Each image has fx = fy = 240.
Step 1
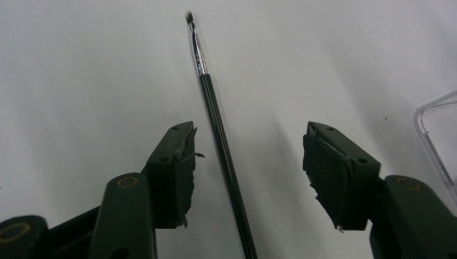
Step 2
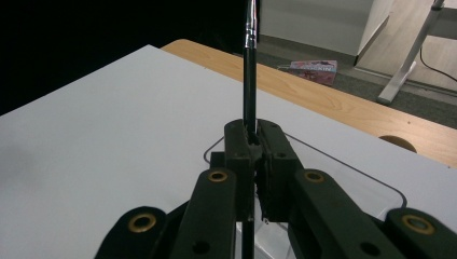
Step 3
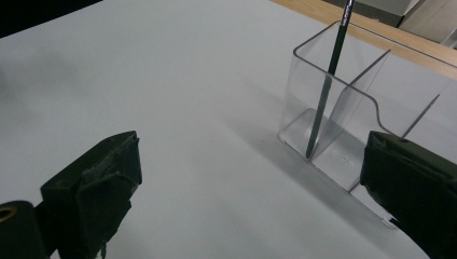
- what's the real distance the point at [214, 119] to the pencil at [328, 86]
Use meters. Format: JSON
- {"estimate_m": 0.136}
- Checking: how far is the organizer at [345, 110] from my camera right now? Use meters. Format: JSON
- {"estimate_m": 0.152}
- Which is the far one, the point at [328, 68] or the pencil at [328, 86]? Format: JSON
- {"estimate": "point at [328, 68]"}
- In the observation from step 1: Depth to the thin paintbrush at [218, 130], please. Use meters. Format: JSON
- {"estimate_m": 0.123}
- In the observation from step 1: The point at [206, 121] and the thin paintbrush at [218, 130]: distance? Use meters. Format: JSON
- {"estimate_m": 0.008}
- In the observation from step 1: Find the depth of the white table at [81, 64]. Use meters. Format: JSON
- {"estimate_m": 0.123}
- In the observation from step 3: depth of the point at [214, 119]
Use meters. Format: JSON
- {"estimate_m": 0.259}
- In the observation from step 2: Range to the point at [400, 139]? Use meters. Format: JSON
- {"estimate_m": 0.331}
